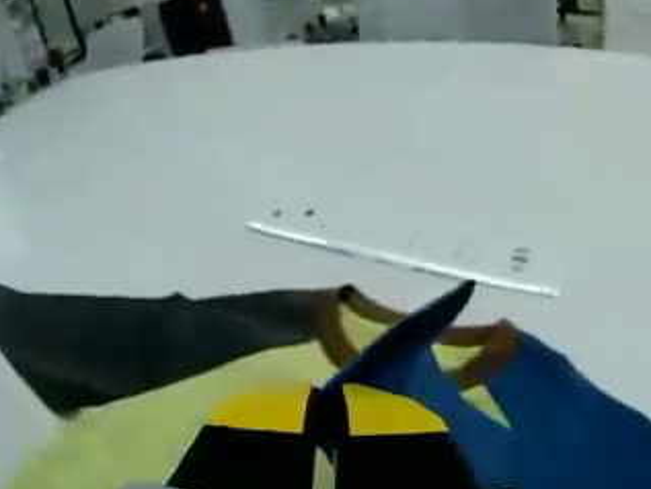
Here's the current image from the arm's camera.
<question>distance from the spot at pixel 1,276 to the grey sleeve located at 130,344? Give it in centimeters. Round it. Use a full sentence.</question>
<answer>Going straight from the spot at pixel 1,276 to the grey sleeve located at 130,344 covers 28 centimeters.</answer>
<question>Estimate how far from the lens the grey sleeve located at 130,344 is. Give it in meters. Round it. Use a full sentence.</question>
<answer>Seen from the camera, the grey sleeve located at 130,344 lies at a depth of 0.32 meters.</answer>
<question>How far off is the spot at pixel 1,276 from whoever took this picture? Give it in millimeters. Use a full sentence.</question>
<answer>In camera coordinates, the spot at pixel 1,276 has a depth of 441 millimeters.</answer>
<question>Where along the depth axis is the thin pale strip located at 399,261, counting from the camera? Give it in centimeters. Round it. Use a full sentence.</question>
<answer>In this image, the depth of the thin pale strip located at 399,261 is roughly 35 centimeters.</answer>
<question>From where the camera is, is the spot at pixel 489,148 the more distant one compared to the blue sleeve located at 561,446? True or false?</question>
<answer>True.</answer>
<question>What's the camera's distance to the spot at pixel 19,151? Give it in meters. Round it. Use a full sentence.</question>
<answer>The spot at pixel 19,151 lies at roughly 0.86 meters from the camera.</answer>
